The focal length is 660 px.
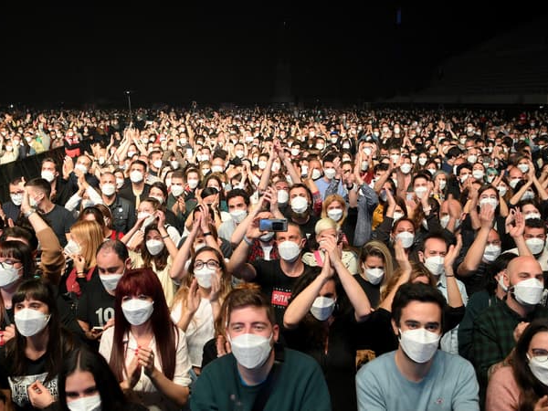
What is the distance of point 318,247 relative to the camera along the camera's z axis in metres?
5.59

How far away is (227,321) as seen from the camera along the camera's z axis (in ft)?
10.1

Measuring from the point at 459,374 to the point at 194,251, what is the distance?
2.67 metres

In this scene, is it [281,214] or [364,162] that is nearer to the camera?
[281,214]

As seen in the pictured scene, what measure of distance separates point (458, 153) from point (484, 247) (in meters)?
8.62

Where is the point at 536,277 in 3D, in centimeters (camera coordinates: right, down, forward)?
(162, 44, 409)

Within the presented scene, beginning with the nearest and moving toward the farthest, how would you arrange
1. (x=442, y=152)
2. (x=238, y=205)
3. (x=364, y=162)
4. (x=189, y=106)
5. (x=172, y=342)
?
(x=172, y=342), (x=238, y=205), (x=364, y=162), (x=442, y=152), (x=189, y=106)

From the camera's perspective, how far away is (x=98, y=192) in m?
8.68

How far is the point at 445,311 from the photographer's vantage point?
3.46m

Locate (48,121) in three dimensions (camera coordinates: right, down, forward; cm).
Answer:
(-1027, -381, 2962)

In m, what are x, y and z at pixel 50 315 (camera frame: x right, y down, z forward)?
(-1.25, 0.62, 3.65)

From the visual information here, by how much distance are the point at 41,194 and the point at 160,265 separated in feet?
6.85

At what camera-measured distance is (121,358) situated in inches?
142

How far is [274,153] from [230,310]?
5.01 meters

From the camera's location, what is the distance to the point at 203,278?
4.38 metres

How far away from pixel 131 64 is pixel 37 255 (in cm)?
5226

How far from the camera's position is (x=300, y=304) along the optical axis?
3648 mm

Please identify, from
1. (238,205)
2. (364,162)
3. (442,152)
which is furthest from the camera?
(442,152)

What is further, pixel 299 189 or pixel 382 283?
pixel 299 189

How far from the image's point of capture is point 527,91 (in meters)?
38.7

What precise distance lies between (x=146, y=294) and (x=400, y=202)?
475 cm

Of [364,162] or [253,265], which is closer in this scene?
[253,265]

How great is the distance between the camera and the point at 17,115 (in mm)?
35973
